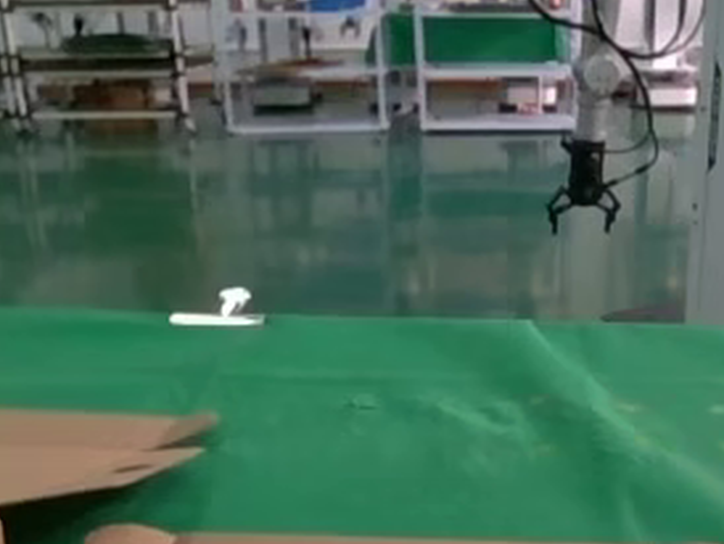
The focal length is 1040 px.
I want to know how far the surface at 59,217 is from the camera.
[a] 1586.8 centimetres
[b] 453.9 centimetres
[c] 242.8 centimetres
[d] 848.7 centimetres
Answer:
[b] 453.9 centimetres
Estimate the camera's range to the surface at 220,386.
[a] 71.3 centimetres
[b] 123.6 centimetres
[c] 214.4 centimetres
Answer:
[a] 71.3 centimetres
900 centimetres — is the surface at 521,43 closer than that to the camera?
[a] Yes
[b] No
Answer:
[a] Yes
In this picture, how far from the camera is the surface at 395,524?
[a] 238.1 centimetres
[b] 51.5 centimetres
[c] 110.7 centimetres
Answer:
[b] 51.5 centimetres
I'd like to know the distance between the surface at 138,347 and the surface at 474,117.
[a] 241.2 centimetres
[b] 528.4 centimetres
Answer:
[b] 528.4 centimetres
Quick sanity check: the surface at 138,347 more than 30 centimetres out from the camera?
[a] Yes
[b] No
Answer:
[a] Yes
